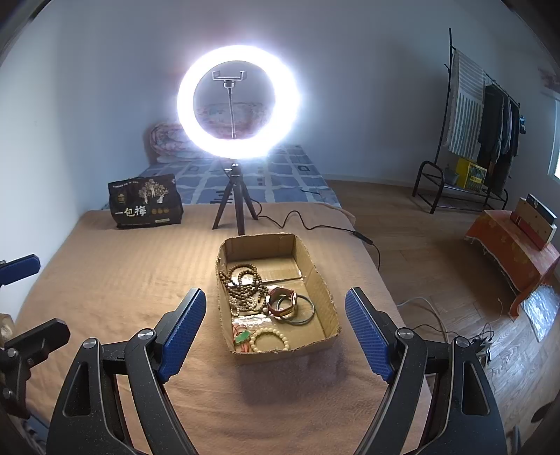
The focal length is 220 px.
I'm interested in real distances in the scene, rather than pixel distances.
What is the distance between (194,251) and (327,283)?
1.078 ft

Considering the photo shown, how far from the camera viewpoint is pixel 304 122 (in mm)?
1558

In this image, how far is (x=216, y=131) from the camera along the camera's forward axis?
433mm

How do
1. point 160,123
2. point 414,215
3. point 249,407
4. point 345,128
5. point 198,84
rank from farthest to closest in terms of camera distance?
point 345,128 > point 414,215 > point 160,123 > point 198,84 > point 249,407

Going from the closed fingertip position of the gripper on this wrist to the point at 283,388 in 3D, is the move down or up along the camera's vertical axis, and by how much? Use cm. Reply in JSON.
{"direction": "down", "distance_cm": 19.6}

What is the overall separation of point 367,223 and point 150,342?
4.491ft

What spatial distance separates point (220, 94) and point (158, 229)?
1.194 m

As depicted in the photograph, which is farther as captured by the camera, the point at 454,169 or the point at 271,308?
the point at 454,169

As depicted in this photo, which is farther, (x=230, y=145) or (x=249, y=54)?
(x=230, y=145)

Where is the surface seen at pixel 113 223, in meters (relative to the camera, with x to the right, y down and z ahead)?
(-0.559, -0.033, 0.590)

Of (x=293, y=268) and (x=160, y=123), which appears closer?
(x=293, y=268)

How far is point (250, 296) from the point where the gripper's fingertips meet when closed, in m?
0.292

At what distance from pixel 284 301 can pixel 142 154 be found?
120.3cm

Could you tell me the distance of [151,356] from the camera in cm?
6.4

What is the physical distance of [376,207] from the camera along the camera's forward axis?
57.84 inches

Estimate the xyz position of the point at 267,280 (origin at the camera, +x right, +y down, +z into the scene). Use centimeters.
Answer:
(-1.7, 9.8, 43.6)

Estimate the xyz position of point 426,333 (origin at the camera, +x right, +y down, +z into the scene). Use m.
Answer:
(0.603, 0.400, 0.631)

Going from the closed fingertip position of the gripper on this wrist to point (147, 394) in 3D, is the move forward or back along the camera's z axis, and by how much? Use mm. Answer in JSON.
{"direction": "back", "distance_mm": 86}

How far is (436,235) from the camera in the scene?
1191 mm

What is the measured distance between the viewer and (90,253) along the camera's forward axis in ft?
1.518

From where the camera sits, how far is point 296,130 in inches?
62.75

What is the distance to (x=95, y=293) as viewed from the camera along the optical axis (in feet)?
1.181

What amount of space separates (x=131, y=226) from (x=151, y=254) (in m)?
0.186

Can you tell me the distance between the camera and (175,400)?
0.225 meters

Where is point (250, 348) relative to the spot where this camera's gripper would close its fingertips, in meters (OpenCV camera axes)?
(-0.042, 0.149, 0.182)

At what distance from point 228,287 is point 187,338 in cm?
29.5

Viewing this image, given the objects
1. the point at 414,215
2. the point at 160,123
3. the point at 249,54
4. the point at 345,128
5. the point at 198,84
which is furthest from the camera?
the point at 345,128
